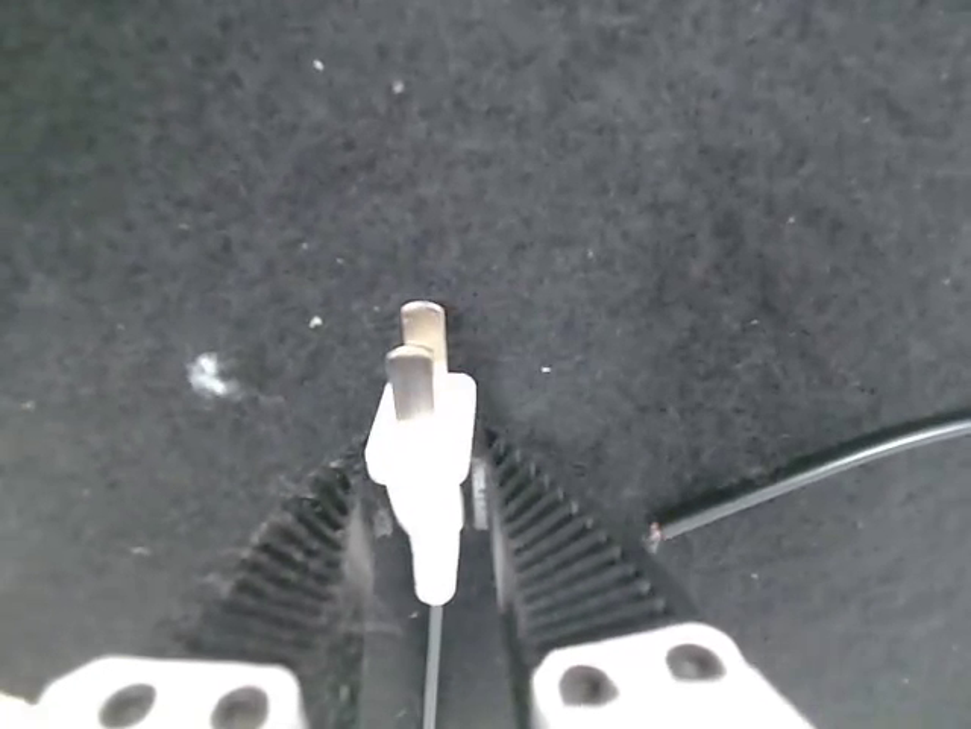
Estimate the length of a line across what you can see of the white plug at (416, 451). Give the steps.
Physical span ~ 1.6 cm
Endpoints: (367, 446), (469, 458)
Span in the image = sqrt((469 - 367)**2 + (458 - 446)**2) = 103 px
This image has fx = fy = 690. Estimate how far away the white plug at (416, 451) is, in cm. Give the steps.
Depth = focal length * physical span / span in the image = 690 * 1.6 / 103 = 10.7 cm
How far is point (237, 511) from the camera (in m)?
0.11
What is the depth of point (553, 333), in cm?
11.2
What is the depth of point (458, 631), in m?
0.13
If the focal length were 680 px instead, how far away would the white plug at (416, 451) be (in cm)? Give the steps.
Depth = focal length * physical span / span in the image = 680 * 1.6 / 103 = 10.6 cm
